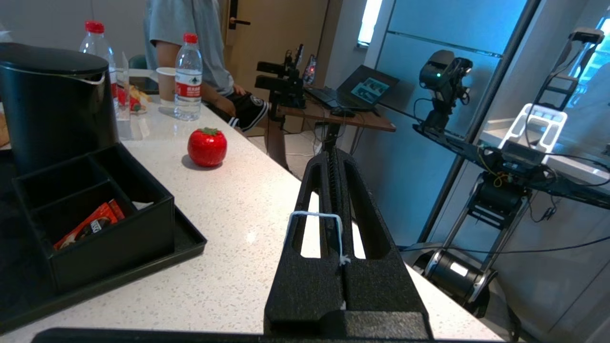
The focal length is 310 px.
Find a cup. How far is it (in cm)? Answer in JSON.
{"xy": [166, 73], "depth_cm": 83.9}
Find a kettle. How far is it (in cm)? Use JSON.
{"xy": [55, 95], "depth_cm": 37.8}
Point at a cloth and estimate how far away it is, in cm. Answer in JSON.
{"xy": [177, 17], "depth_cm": 114.9}
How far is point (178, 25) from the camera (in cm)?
115.8
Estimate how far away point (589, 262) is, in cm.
107.9
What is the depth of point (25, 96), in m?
0.372
